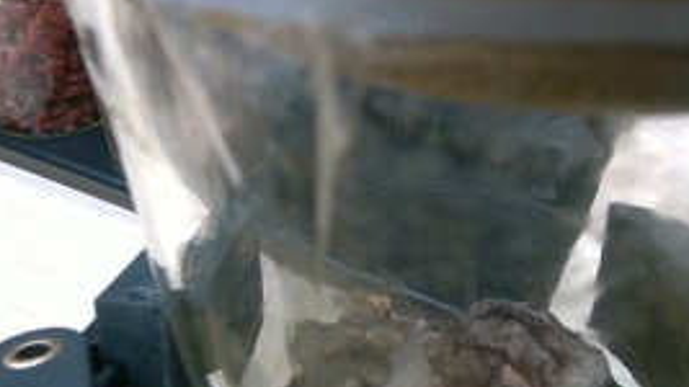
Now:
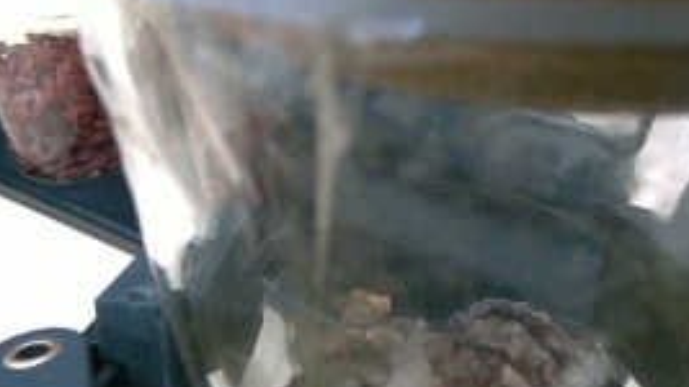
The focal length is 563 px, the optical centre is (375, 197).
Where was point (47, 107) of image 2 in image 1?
[20, 60]
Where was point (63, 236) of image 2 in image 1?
[39, 185]
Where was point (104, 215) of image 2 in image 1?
[79, 162]
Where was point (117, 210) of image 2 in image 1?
[93, 158]
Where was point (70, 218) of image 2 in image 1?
[46, 168]
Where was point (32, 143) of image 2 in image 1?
[6, 96]
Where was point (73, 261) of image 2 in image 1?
[49, 207]
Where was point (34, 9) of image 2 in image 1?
out of view
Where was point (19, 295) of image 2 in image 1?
out of view
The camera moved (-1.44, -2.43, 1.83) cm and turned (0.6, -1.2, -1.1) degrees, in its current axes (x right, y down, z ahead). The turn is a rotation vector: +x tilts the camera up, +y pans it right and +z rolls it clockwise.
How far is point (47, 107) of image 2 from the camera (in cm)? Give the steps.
Same point in image 1: (20, 60)
Lens distortion: small
Corrected for the turn = (20, 60) rotated by (-0.6, 1.2, 1.1) degrees = (40, 61)
Disparity in y = 61 − 107 = -46 px
Pixels from centre = 61 − 197 = -136 px
Depth = (focal length × move down − pixels from centre × move ahead) / disparity = (563 × (-2.43) − (-136) × 1.83) / (-46) = (-1368.09 − (-248.88)) / (-46) = -1119.21 / (-46) = 24.3 cm
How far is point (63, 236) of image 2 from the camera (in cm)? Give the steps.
Same point in image 1: (39, 185)
Lens distortion: small
Corrected for the turn = (39, 185) rotated by (-0.6, 1.2, 1.1) degrees = (55, 185)
Disparity in y = 185 − 236 = -51 px
Pixels from centre = 185 − 197 = -12 px
Depth = (focal length × move down − pixels from centre × move ahead) / disparity = (563 × (-2.43) − (-12) × 1.83) / (-51) = (-1368.09 − (-21.96)) / (-51) = -1346.13 / (-51) = 26.4 cm
